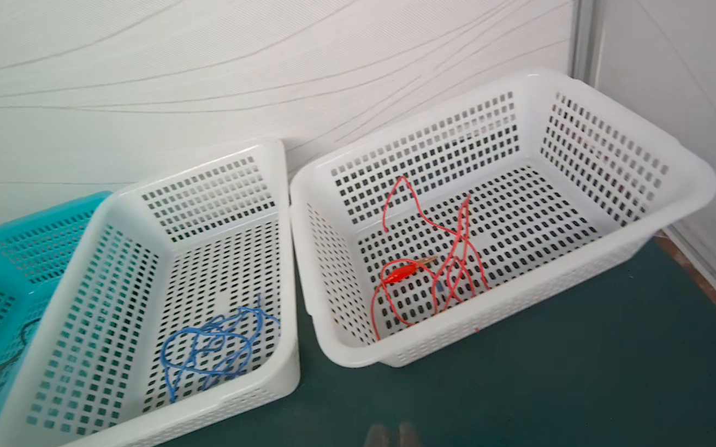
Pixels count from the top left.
I'd like the distance from the camera to pixel (144, 417). [centimeters]
Answer: Approx. 29.3 cm.
The green counter at (588, 431) is how far from the camera in centimeters?
Answer: Approx. 27.3 cm.
Which is nearer to us in this shot, pixel (462, 149) or the corner white basket at (515, 290)?
Answer: The corner white basket at (515, 290).
Camera distance of pixel (255, 141) in centimeters?
Answer: Approx. 56.8 cm.
